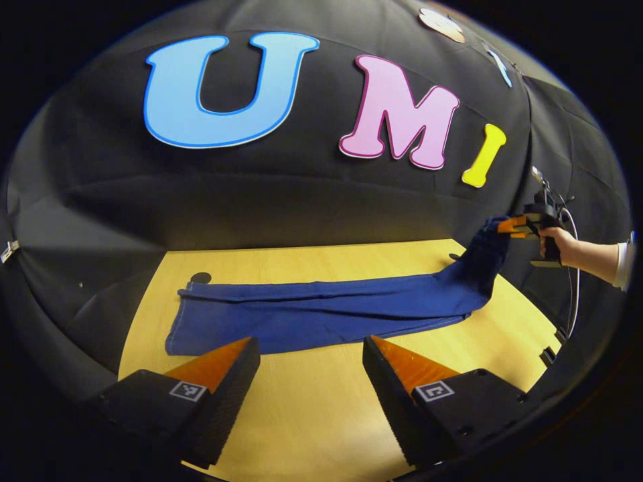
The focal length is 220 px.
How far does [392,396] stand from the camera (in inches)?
2.92

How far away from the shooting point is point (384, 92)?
1.203 feet

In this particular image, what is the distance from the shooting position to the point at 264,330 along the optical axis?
14.15 inches

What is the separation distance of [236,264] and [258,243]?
9.7 centimetres

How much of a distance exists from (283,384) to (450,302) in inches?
17.51

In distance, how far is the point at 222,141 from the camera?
1.160 ft

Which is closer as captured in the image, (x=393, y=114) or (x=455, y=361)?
(x=455, y=361)

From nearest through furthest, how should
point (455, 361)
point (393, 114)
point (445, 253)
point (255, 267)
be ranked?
point (455, 361), point (393, 114), point (255, 267), point (445, 253)

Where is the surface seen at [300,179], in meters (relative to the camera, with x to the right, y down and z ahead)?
(-0.048, -0.164, 0.477)

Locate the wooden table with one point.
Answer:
[313,408]

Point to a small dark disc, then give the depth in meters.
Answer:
(200, 277), 0.472 meters

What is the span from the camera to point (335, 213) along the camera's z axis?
1.916ft

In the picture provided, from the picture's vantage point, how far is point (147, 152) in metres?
0.306

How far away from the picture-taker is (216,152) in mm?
368

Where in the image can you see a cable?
[577, 282]

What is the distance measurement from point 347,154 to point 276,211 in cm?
23.7

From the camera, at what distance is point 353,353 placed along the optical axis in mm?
332

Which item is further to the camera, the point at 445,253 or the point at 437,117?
the point at 445,253

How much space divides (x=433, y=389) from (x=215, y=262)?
58.5 centimetres

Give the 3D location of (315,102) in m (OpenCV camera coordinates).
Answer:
(-0.008, -0.325, 0.354)
